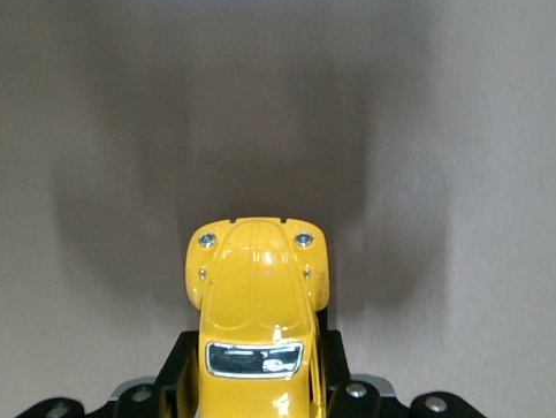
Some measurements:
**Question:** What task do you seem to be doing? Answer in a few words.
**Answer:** Picking up or placing a toy car.

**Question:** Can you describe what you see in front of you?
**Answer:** A shiny yellow toy car with rounded fenders and silver headlights is between the black fingers of the gripper at the bottom of the view. Behind it is a plain grey surface with soft, overlapping shadows. Nothing else is in sight.

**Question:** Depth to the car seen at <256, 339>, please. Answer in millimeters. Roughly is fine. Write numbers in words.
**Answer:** one hundred twenty-eight millimetres

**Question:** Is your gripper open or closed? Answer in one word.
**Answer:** Closed

